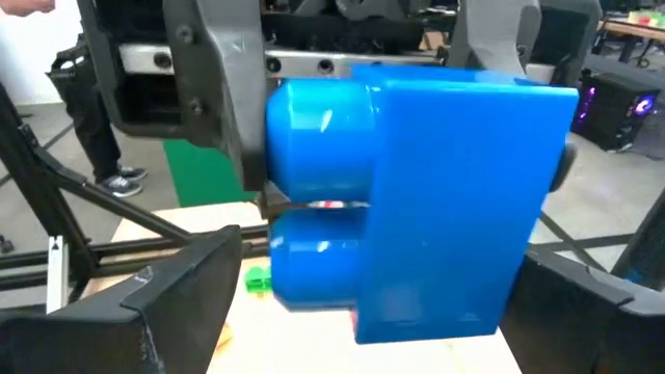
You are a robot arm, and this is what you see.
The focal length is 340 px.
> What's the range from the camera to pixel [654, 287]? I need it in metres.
About 1.113m.
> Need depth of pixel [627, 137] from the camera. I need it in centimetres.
About 258.8cm.
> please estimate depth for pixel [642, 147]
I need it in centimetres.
About 264.5cm.
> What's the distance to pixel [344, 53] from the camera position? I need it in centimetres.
About 13.1cm.
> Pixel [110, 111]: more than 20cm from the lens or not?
No.
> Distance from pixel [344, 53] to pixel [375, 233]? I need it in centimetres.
About 8.7cm.
